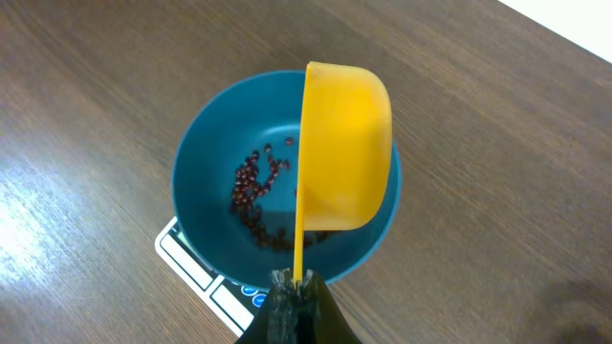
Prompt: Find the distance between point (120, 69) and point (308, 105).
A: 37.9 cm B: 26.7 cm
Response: A

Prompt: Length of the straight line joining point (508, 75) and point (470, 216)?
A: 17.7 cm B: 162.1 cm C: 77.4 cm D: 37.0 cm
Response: A

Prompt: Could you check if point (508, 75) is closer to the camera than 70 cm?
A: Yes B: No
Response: A

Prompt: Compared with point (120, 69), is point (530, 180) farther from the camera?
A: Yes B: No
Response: B

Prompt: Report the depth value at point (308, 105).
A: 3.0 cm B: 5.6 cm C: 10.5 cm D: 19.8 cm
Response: C

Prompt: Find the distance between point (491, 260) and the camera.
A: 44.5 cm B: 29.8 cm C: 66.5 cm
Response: B

